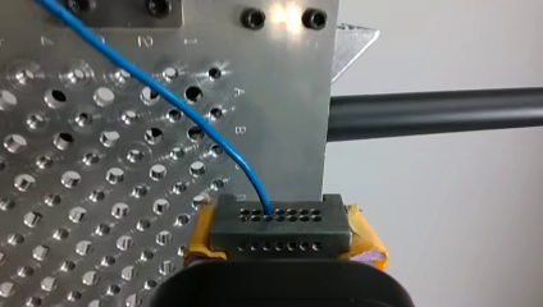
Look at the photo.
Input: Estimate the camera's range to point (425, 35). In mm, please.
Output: 266 mm
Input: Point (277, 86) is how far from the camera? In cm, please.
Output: 19.5 cm
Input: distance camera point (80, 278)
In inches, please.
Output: 8.2 in
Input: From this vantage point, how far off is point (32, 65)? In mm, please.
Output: 164 mm
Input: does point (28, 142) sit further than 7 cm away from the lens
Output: yes
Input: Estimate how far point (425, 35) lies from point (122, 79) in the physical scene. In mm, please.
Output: 202 mm
